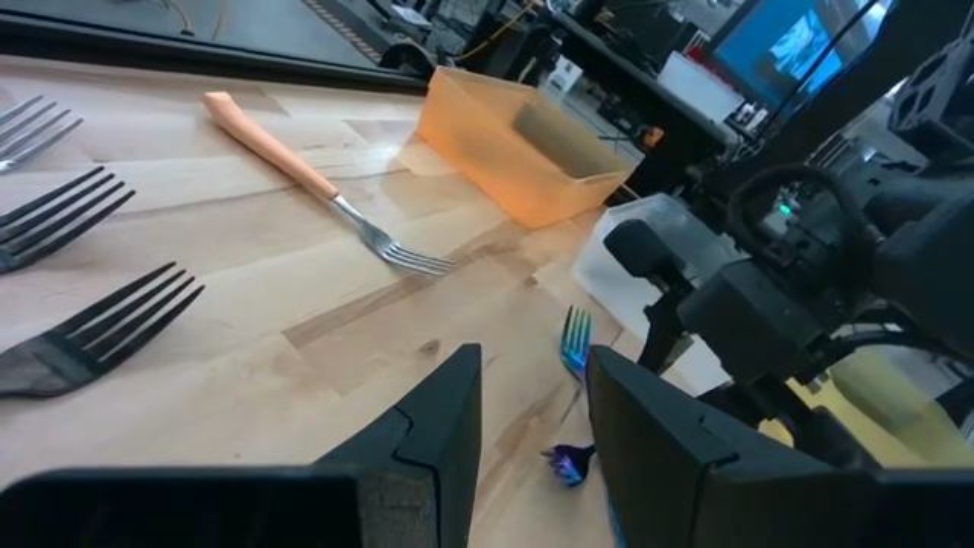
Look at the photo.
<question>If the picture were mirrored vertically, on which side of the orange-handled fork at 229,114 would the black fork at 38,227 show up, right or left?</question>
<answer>Left</answer>
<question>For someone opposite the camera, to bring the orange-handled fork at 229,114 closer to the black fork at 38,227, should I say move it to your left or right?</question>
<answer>Right</answer>
